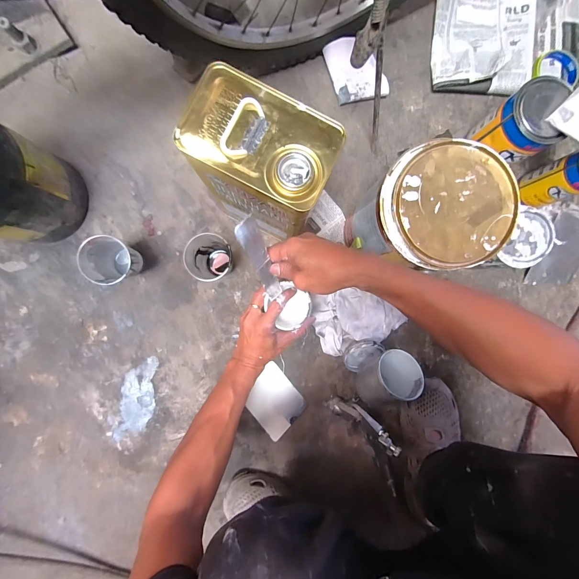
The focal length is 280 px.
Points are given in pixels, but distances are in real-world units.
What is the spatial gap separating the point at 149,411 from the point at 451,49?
2.989 feet

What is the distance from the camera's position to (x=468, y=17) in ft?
1.828

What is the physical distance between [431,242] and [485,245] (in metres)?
0.068

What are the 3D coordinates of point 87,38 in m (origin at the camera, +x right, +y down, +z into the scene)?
(-0.372, -0.462, 0.522)

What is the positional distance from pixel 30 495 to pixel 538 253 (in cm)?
99.5

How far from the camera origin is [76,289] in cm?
53.3

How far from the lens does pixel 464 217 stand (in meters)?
0.350

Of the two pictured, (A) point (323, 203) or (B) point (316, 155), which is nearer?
(B) point (316, 155)

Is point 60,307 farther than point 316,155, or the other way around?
point 60,307

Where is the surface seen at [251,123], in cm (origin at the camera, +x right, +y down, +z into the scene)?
(-4.0, -17.8, 30.3)

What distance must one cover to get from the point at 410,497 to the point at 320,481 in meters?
0.170

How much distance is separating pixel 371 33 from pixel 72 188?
0.513m

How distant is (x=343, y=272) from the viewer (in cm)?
30.4

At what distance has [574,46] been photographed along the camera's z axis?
0.560 metres

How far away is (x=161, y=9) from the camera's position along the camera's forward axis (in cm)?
33.8

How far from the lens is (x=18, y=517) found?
53.1 cm

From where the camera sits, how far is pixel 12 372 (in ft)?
1.762

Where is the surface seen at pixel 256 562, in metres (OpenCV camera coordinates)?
(-0.025, 0.211, 0.219)

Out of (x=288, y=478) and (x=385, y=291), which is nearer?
(x=385, y=291)

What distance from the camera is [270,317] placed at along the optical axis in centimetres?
41.9

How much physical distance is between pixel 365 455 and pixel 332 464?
0.067 metres
